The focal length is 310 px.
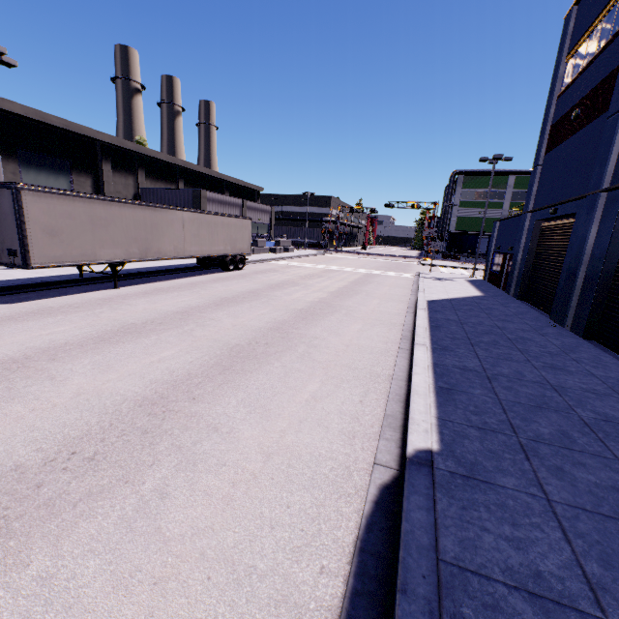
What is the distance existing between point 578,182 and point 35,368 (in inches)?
747

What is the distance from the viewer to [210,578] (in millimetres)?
2770

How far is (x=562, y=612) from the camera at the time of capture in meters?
2.46

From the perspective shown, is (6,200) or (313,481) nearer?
(313,481)

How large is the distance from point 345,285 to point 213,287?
831 cm

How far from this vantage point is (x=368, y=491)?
3754 millimetres

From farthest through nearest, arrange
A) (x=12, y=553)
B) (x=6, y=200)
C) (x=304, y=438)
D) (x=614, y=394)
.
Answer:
(x=6, y=200)
(x=614, y=394)
(x=304, y=438)
(x=12, y=553)

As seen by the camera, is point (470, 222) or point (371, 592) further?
point (470, 222)

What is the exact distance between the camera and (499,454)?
4.30m

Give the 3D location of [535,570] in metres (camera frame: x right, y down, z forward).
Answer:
(2.03, 2.34, 2.78)

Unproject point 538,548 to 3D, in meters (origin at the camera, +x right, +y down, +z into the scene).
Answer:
(2.20, 2.30, 2.97)

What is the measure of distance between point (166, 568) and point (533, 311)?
16.6m

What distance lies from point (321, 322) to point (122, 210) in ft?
34.2

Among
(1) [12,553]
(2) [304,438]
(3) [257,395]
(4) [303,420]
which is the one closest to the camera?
(1) [12,553]

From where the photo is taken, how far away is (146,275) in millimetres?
18344

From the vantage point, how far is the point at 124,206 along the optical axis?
13906 millimetres

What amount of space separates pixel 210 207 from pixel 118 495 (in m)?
33.2

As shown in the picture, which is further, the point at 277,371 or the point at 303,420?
the point at 277,371

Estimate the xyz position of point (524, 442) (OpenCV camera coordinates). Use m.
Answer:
(3.20, 1.98, 4.60)

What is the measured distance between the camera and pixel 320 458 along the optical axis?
4352 millimetres

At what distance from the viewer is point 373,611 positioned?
2.55 meters

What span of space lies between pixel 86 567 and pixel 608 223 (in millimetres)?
14929

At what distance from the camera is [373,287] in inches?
788
